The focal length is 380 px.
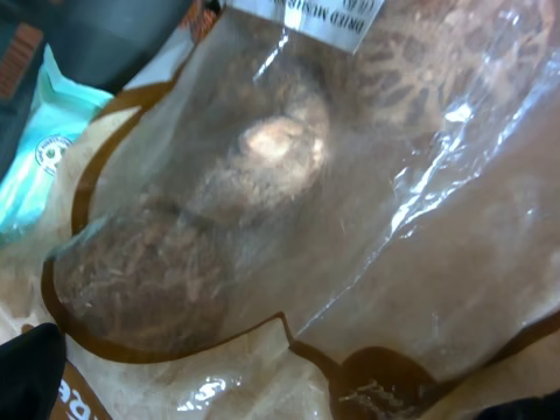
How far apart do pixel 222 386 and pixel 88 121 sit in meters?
0.093

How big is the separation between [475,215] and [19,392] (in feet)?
0.333

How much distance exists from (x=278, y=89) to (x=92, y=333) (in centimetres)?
7.9

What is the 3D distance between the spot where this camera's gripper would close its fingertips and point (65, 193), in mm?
79

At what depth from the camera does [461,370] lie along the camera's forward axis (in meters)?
0.080

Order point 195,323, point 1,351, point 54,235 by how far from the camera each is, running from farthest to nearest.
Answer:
point 54,235, point 195,323, point 1,351

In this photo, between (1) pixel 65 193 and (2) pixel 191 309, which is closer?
(2) pixel 191 309

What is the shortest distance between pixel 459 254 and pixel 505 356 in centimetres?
2.2

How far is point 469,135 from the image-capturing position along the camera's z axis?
3.19 inches

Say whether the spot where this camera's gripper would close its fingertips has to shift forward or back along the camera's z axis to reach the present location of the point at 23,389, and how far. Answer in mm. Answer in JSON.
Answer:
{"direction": "back", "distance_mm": 19}

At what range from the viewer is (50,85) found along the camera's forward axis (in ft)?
0.381

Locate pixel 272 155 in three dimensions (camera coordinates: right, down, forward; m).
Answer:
(-0.002, -0.013, 0.092)

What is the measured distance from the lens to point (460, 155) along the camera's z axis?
8.1 cm

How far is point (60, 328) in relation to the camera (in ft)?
0.317

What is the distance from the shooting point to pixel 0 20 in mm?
98

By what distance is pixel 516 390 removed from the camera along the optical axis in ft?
0.234

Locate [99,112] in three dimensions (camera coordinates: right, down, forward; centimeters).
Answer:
(-6.0, -3.2, 12.1)

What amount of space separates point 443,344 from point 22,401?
0.090 m

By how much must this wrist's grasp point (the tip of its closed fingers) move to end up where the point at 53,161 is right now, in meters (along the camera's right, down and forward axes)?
(-0.068, -0.050, 0.027)

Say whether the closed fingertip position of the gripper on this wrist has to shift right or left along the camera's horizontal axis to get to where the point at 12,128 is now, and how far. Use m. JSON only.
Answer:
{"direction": "left", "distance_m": 0.083}

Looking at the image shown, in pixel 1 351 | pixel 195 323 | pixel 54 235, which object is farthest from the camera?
pixel 54 235

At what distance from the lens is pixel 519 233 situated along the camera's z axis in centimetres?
7.8

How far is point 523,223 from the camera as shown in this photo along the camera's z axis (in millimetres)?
78

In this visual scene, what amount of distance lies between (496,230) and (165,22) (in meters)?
0.126

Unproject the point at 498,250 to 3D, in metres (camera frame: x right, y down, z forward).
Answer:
(0.044, 0.008, 0.079)

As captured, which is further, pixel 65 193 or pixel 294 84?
pixel 65 193
